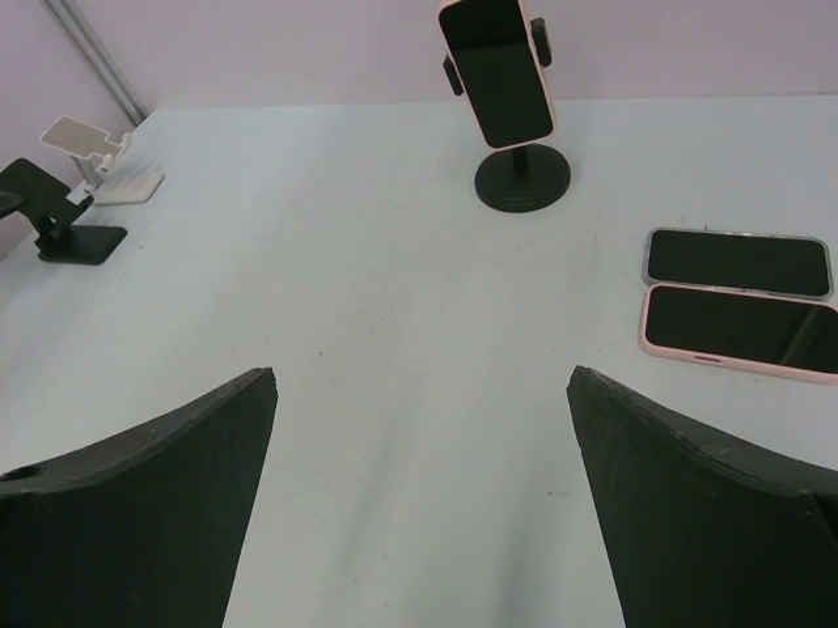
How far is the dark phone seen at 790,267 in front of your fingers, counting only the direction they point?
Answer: Approximately 238 mm.
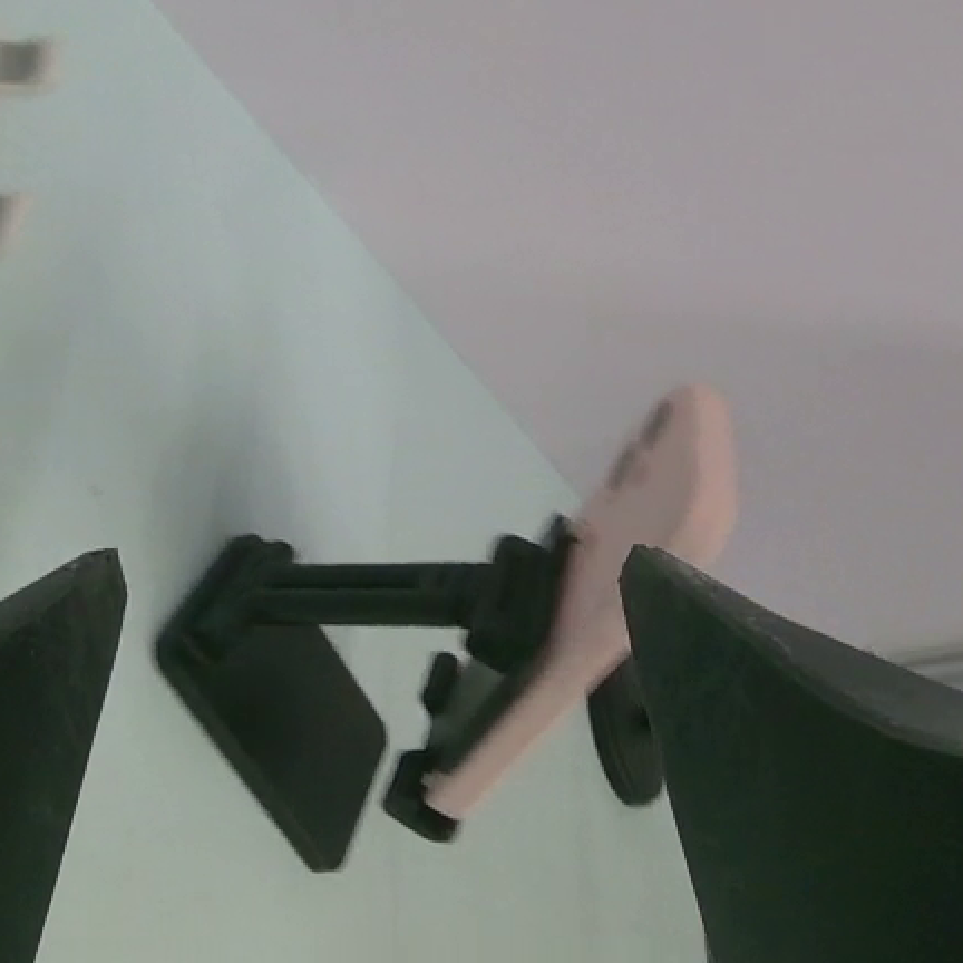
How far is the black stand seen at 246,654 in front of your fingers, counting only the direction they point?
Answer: Approximately 58 mm.
